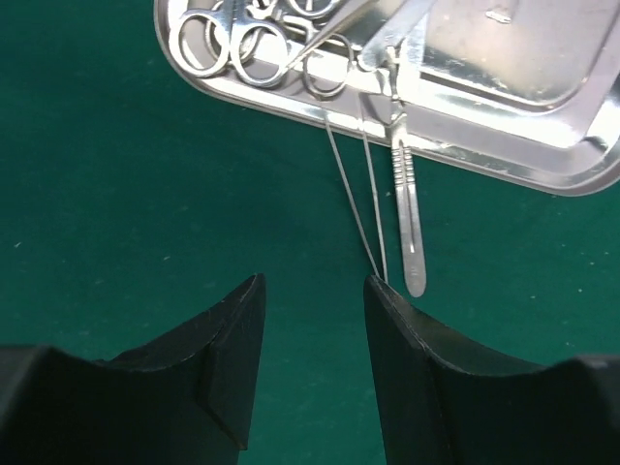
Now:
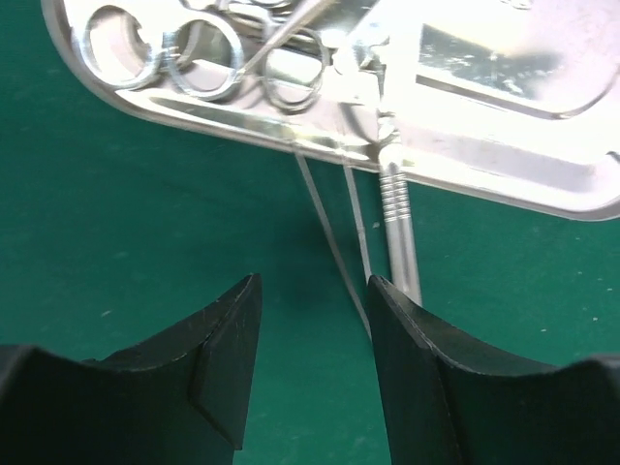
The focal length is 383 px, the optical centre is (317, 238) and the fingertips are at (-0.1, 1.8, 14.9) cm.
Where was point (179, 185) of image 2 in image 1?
[235, 152]
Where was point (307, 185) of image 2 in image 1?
[335, 155]
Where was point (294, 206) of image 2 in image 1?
[324, 172]
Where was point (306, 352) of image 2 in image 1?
[326, 303]
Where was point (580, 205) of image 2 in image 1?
[561, 183]
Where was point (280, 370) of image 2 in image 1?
[302, 319]
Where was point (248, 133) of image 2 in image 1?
[290, 112]
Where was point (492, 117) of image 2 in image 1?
[483, 107]
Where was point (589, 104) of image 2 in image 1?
[565, 99]
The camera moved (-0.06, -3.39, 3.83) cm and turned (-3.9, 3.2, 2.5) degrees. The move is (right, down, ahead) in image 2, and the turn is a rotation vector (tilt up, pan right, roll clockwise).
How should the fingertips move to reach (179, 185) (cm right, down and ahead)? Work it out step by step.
In image 1: (235, 152)
Lens distortion: small
Without the rotation = (235, 152) rotated by (3.9, -3.2, -2.5) degrees = (206, 127)
Parallax in y = 127 − 185 = -58 px
Pixels from centre = 127 − 238 = -111 px
Depth = (focal length × move down − pixels from centre × move ahead) / parallax = (383 × (-3.39) − (-111) × 3.83) / (-58) = (-1298.37 − (-425.13)) / (-58) = -873.24 / (-58) = 15.1 cm
Right of the camera = (x − centre x) × depth / focal length = (179 − 317) × 15.1 / 383 = -5.4 cm
Down from the camera = (y − centre y) × depth / focal length = (185 − 238) × 15.1 / 383 = -2.1 cm
Offset = (right, down, depth) − fingertips = (-5.4, -2.1, 15.1) − (-0.1, 1.8, 14.9) = (-5.3, -3.9, 0.2) cm
Between the fingers? no
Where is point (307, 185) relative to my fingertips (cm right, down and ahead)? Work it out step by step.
In image 1: (335, 155)
Lens distortion: small
Without the rotation = (335, 155) rotated by (3.9, -3.2, -2.5) degrees = (309, 127)
Parallax in y = 127 − 185 = -58 px
Pixels from centre = 127 − 238 = -111 px
Depth = (focal length × move down − pixels from centre × move ahead) / parallax = (383 × (-3.39) − (-111) × 3.83) / (-58) = (-1298.37 − (-425.13)) / (-58) = -873.24 / (-58) = 15.1 cm
Right of the camera = (x − centre x) × depth / focal length = (307 − 317) × 15.1 / 383 = -0.4 cm
Down from the camera = (y − centre y) × depth / focal length = (185 − 238) × 15.1 / 383 = -2.1 cm
Offset = (right, down, depth) − fingertips = (-0.4, -2.1, 15.1) − (-0.1, 1.8, 14.9) = (-0.3, -3.9, 0.2) cm
Between the fingers? no
